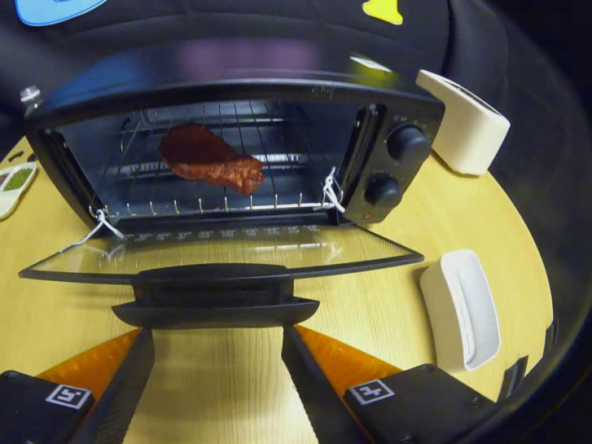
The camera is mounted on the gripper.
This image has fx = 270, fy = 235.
Query: Need depth of point (405, 270) from the camera. (Unit: centimeters) No need to be exact.
Result: The camera is 30 centimetres from point (405, 270).
Query: What distance is the wooden table at (11, 312) from the camera at? (Unit: centimeters) No need to be exact.
Result: 16 centimetres or so.
Query: Measure the straight-line distance from the black toaster oven at (386, 165) to the wooden table at (11, 312). (Unit: centimeters) No need to be exact.
Result: Just about 45 centimetres.
Query: which one is more distant point (106, 176) or point (328, 90)
Result: That's point (106, 176).
Query: Depth-wise, which is further back, point (282, 138) or the black toaster oven at (386, 165)?
Result: It's point (282, 138).
